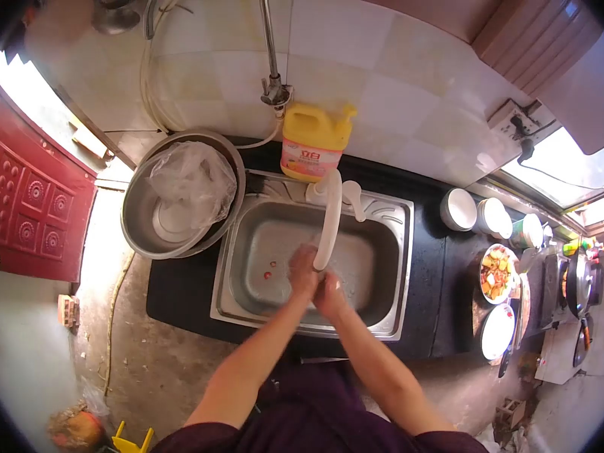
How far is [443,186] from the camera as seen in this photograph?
59.7 centimetres

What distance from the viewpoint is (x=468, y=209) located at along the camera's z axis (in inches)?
22.93

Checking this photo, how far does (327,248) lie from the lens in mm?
337

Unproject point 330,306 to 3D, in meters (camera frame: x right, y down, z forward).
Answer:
(0.057, 0.161, 0.446)

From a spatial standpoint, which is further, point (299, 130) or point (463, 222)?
point (463, 222)

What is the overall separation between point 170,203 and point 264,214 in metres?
0.315

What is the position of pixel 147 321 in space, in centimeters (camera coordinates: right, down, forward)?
(-91.8, 56.1, 106.7)

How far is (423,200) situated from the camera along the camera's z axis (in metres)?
0.615

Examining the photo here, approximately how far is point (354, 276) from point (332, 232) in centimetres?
46.6

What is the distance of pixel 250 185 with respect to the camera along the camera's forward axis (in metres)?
0.605

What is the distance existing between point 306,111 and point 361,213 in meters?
0.254

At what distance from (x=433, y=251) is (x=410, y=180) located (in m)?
0.228

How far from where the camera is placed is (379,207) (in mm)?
639

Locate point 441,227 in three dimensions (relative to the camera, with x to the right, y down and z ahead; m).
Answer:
(0.438, 0.005, 0.633)

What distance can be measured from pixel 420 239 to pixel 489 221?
262 mm

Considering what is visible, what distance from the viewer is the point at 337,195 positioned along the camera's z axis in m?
0.327

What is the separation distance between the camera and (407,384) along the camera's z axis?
0.967ft

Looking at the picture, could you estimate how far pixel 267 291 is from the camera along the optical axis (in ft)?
2.397

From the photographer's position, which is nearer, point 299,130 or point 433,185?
point 299,130

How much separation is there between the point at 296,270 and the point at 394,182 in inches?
14.12
